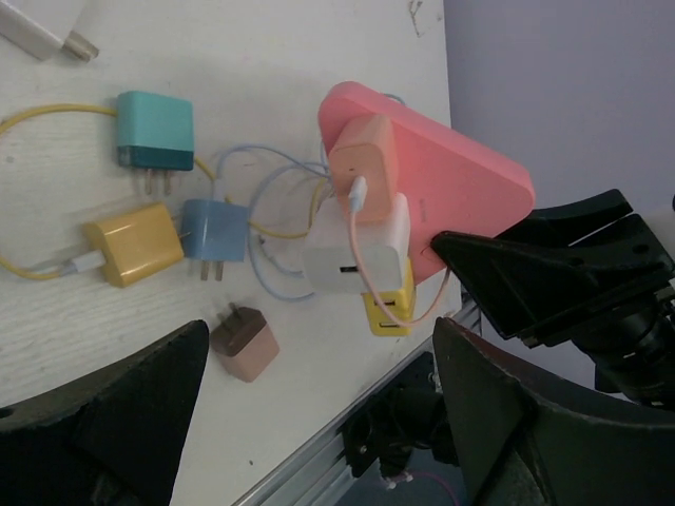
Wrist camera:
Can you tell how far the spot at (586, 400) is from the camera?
7.6 centimetres

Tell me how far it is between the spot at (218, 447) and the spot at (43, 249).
19.7 centimetres

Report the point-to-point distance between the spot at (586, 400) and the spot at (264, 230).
29.8 centimetres

